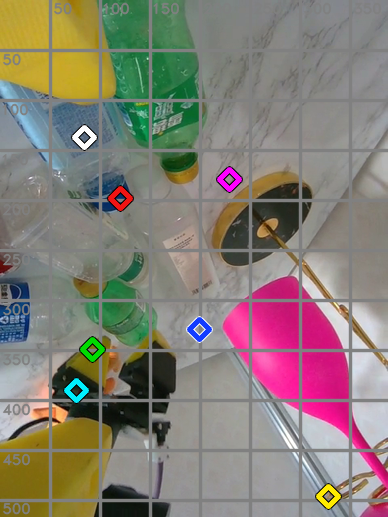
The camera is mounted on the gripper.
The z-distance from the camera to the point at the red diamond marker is 26cm.
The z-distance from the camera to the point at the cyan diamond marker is 33cm.
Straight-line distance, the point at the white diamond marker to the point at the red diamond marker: 7cm.
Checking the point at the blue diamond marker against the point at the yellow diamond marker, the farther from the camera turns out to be the point at the blue diamond marker.
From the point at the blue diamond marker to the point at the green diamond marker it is 28cm.
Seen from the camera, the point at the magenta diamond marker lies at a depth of 36cm.
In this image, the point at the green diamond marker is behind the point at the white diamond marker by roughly 21cm.
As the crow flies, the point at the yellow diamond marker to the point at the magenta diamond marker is 34cm.
